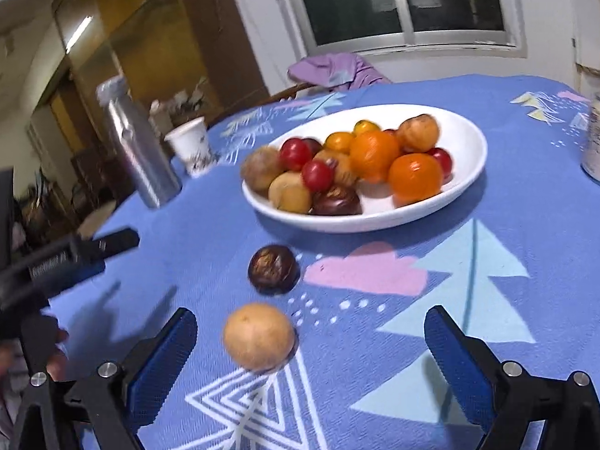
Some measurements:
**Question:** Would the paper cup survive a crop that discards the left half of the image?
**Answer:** No

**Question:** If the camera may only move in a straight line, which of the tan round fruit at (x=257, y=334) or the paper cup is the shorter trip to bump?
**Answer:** The tan round fruit

